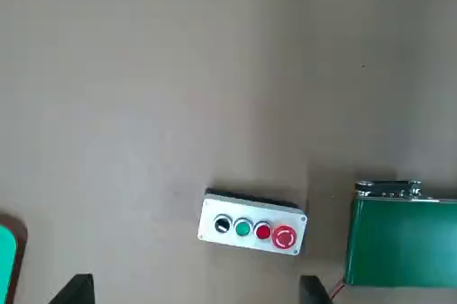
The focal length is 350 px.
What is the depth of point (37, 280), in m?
0.65
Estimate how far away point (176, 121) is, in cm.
60.0
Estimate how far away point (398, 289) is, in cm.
66.3
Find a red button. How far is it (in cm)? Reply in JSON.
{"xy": [283, 235], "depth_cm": 55.0}
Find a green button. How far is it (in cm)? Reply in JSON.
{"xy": [243, 228], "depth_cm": 55.6}
